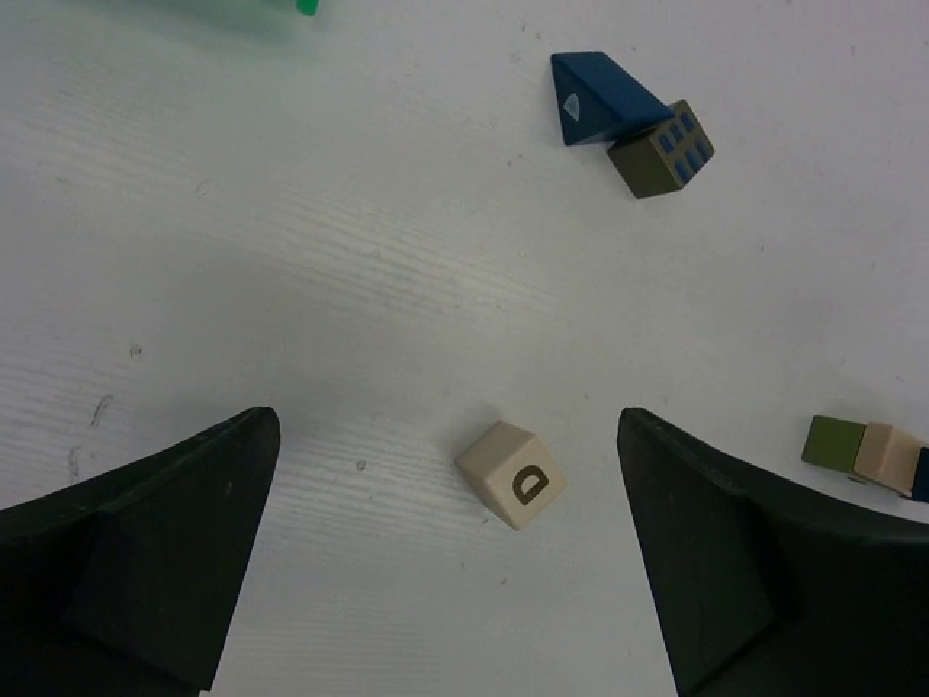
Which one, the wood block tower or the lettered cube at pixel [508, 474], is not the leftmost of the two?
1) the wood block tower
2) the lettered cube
1

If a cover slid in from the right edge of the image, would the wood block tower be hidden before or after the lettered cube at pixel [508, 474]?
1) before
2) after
1

